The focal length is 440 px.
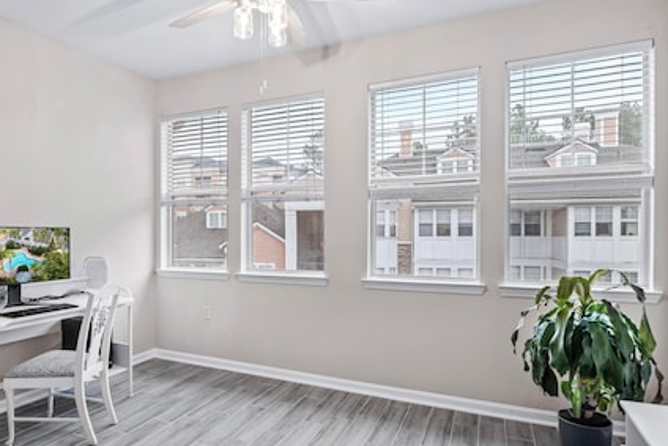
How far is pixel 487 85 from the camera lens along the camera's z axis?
10.0 feet

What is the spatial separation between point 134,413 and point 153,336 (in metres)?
1.35

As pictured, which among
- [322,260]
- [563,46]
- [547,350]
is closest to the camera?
[547,350]

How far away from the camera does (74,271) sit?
3395 mm

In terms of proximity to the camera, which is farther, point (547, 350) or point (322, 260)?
point (322, 260)

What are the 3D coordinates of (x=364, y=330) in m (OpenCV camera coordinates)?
(0.22, 0.82, 3.35)

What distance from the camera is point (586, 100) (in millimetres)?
2876

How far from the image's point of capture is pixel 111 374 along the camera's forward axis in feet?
10.2

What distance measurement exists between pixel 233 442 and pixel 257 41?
2836 millimetres

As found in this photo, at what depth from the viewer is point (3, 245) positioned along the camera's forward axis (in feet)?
8.60

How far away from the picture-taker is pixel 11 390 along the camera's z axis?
2391mm

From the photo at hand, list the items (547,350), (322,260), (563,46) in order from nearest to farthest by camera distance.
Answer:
(547,350), (563,46), (322,260)

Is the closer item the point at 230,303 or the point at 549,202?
the point at 549,202

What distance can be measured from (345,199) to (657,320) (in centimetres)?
209

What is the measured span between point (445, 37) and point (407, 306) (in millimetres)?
1940

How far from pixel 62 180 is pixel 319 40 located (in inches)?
90.1

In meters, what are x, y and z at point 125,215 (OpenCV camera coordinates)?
(-1.91, -0.07, 3.88)

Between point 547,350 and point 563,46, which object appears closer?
point 547,350

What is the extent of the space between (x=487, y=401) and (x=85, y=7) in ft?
12.3

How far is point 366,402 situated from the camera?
3.19 meters

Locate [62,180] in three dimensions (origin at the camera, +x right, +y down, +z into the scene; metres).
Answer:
(-2.15, -0.33, 3.33)

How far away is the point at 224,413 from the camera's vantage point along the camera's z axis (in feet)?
9.63

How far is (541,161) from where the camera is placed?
2.97 m
